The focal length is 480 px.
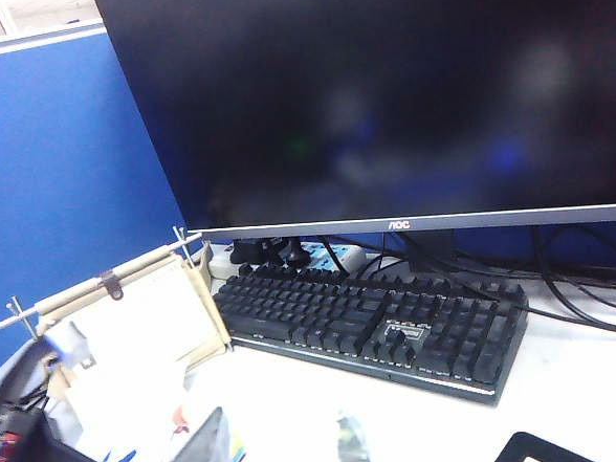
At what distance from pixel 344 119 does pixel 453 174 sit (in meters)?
0.12

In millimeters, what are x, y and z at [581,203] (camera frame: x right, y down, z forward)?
(248, -25, 425)

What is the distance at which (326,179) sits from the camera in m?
0.53

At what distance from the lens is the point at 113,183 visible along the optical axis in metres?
0.81

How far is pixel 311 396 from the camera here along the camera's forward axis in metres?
0.52

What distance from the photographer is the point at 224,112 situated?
1.773ft

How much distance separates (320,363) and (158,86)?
0.37 metres

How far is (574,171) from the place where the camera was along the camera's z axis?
414 millimetres

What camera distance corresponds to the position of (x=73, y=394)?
0.56m

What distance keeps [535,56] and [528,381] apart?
11.67 inches

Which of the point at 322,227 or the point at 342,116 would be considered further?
the point at 322,227

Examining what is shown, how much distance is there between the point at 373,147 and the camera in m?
0.48

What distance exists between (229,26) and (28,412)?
0.38 meters

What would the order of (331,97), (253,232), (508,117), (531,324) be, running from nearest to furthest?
1. (508,117)
2. (331,97)
3. (531,324)
4. (253,232)

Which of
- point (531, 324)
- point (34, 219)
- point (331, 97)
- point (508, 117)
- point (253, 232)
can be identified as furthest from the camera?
point (34, 219)

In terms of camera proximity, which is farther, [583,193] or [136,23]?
[136,23]

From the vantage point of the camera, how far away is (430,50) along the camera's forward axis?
41.4 centimetres

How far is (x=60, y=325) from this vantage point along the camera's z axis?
39.3cm

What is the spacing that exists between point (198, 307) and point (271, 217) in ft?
0.51

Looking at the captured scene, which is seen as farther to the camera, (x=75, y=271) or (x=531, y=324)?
(x=75, y=271)

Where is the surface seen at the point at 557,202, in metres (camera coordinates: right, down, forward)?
(0.230, -0.026, 0.434)

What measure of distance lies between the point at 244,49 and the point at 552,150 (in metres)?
0.31

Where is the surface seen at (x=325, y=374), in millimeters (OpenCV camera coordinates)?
(20, 163, 544)
